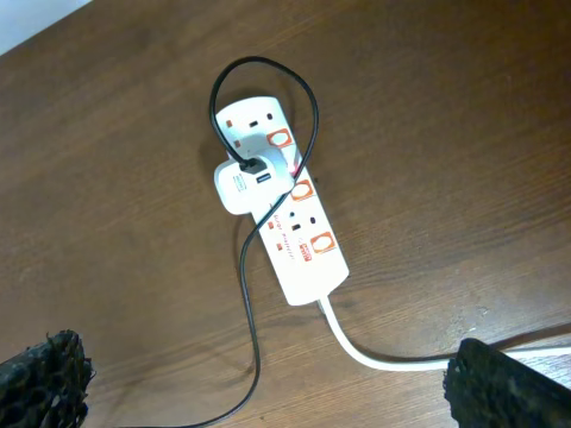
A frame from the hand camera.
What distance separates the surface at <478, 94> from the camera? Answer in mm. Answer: 374
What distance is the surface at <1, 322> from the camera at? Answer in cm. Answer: 44.8
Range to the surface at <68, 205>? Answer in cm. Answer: 43.6
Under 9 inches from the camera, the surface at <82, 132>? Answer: no
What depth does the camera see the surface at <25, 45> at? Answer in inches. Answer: 17.5
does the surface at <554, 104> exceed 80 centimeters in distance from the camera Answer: no
